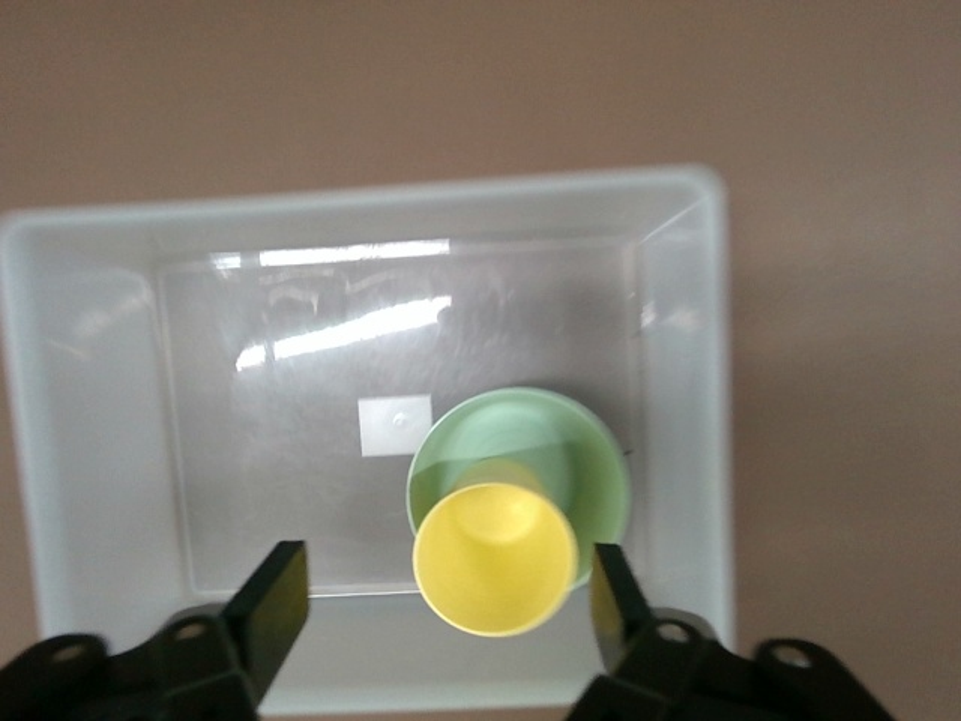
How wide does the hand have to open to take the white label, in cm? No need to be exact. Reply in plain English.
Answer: Around 5 cm across.
